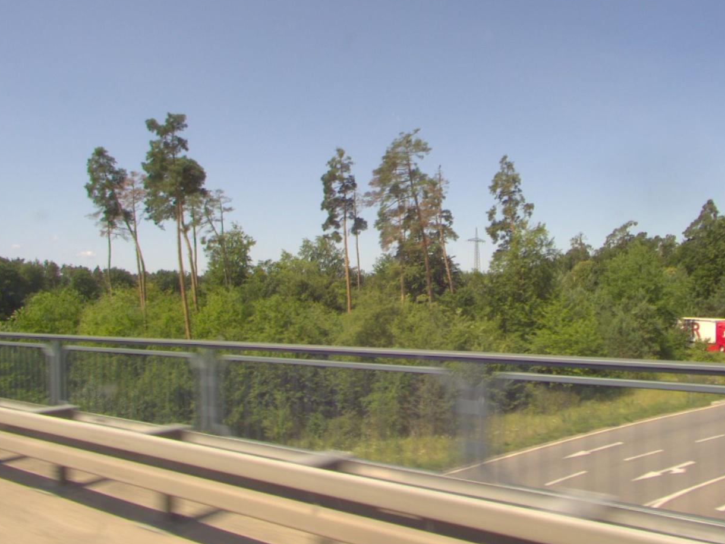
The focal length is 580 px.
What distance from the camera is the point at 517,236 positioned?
61.0m

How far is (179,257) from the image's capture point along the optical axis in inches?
1928

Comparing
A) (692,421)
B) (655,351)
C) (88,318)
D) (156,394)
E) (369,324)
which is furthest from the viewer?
(655,351)

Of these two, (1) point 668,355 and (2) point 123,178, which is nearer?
(2) point 123,178

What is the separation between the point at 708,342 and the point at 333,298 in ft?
144

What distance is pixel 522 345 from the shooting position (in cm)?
5353

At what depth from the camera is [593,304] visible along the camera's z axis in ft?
248

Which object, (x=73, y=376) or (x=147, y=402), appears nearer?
(x=147, y=402)

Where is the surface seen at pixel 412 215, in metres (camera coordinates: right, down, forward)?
(4.84, -5.13, 55.72)

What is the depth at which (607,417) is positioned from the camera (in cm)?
3693

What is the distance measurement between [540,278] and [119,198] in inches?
1692

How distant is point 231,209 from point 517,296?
1523 inches

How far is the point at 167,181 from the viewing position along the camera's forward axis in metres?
57.3

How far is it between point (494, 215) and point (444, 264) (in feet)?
34.5

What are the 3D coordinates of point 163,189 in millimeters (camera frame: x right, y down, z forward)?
(-18968, -7575, 57825)

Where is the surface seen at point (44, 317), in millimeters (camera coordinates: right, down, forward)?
(-31767, 4496, 60847)

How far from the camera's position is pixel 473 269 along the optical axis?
62.3m

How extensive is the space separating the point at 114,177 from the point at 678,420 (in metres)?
55.4

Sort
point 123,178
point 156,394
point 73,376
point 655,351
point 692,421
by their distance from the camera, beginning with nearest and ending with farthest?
point 156,394
point 73,376
point 692,421
point 123,178
point 655,351

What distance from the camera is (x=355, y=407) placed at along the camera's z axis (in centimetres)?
4255

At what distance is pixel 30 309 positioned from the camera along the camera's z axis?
2594 inches

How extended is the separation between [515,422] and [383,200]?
79.2ft

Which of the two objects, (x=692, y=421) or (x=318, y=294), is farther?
(x=318, y=294)
